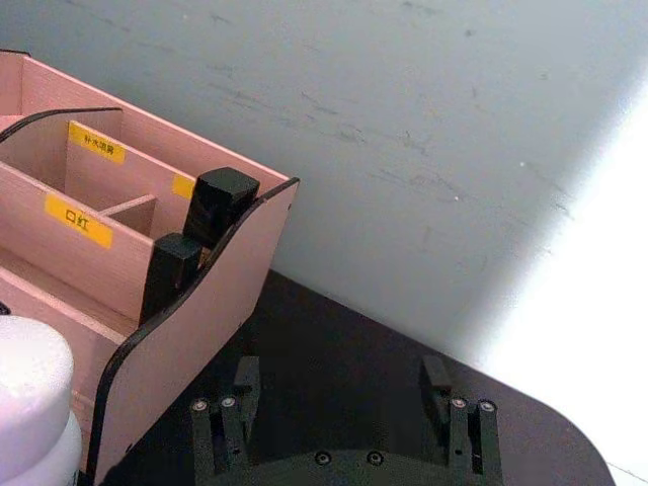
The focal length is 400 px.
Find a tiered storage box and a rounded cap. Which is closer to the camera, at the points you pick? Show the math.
Tiered storage box: pixel (191, 314), depth ≈ 22.3 cm
Rounded cap: pixel (31, 404), depth ≈ 9.1 cm
Comparison: 9.1 < 22.3
Answer: rounded cap
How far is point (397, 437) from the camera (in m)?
0.309
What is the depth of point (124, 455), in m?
0.224
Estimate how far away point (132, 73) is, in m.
0.427
